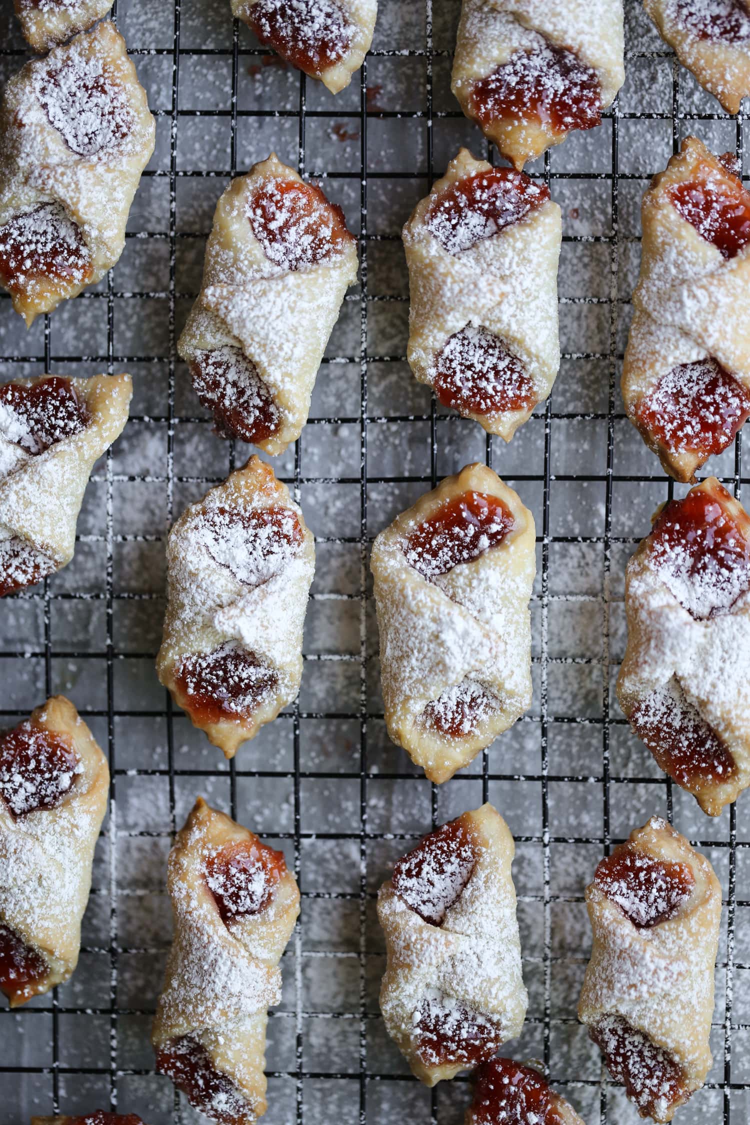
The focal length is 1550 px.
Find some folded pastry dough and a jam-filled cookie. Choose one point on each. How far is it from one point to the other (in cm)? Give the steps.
Folded pastry dough: at (455, 618), depth ≈ 30.9 cm
Jam-filled cookie: at (452, 948), depth ≈ 31.1 cm
Offset in the image plane ≈ 6.6 cm
Depth offset = 31.1 - 30.9 = 0.2 cm
Total distance = √(offset in the image plane² + depth offset²) = √(6.6² + 0.2²) = 6.6 cm
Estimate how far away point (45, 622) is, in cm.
33.5
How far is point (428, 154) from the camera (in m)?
0.328
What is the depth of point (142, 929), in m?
0.336
